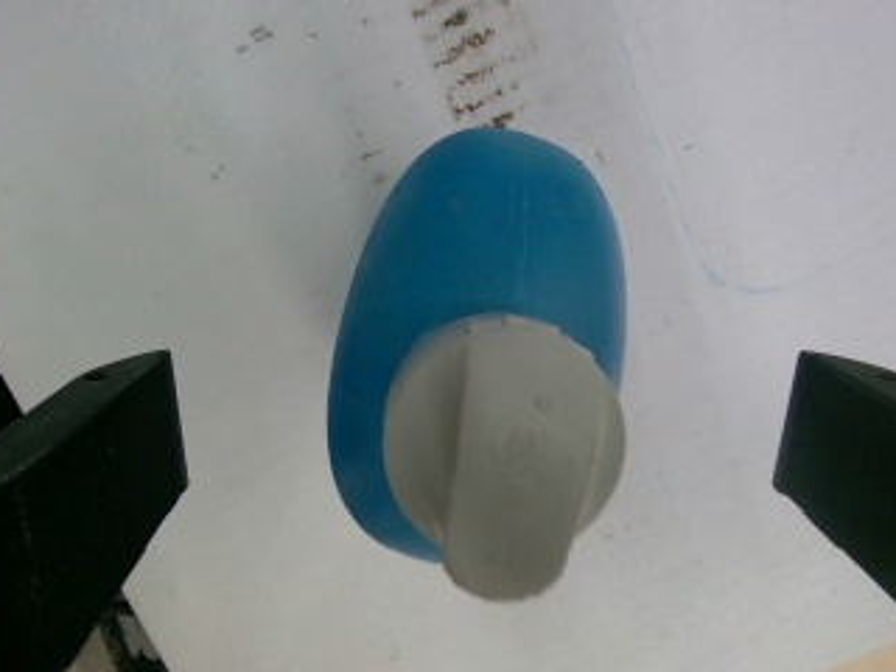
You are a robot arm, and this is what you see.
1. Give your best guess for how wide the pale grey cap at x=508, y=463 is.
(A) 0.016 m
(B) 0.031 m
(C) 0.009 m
B
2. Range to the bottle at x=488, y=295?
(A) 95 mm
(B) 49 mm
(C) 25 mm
A
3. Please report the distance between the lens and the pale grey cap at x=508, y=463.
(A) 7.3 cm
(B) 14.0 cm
A
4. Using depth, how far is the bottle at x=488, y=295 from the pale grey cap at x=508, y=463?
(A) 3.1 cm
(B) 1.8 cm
A
